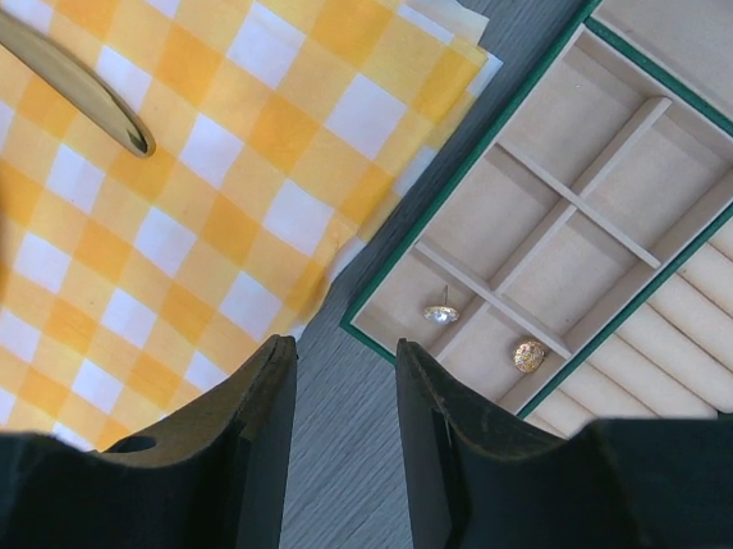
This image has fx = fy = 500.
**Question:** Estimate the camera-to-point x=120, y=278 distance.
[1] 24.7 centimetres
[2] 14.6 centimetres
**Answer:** 1

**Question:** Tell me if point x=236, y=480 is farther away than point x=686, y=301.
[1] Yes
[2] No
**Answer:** 2

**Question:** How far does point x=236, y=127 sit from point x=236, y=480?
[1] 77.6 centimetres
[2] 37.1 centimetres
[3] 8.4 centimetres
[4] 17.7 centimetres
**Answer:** 4

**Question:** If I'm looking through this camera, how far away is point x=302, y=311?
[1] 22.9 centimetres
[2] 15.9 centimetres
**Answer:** 1

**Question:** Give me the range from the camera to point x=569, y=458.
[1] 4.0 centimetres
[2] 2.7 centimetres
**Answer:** 1

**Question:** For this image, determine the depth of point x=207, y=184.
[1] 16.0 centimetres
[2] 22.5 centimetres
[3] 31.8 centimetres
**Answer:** 2

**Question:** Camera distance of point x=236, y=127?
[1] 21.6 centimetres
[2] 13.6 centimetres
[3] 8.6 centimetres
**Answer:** 1

